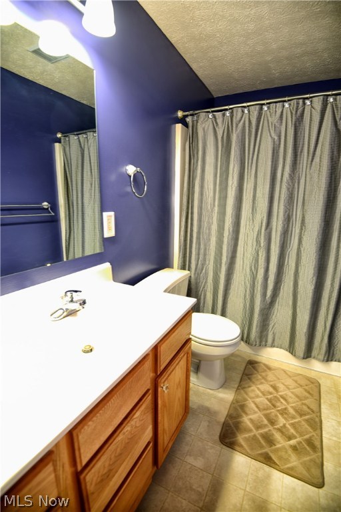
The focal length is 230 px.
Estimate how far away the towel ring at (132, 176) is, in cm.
146.2
